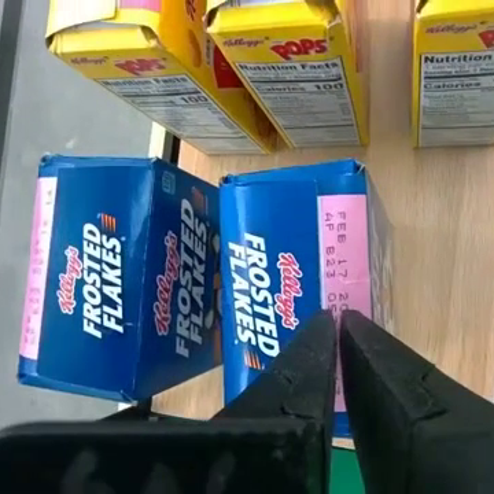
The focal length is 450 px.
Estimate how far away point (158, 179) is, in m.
0.131
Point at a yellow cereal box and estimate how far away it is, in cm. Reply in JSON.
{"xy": [291, 45], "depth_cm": 13.4}
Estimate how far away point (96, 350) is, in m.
0.126
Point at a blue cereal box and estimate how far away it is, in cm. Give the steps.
Position in the image: (121, 321)
Endpoints: (116, 399), (133, 158)
Size in pixels = √((133 - 116)² + (399 - 158)²) = 242 px
Actual size ≈ 7.0 cm
Distance = focal length · actual size / size in pixels = 450 · 7.0 / 242 = 13.0 cm
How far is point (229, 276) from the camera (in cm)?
12.5
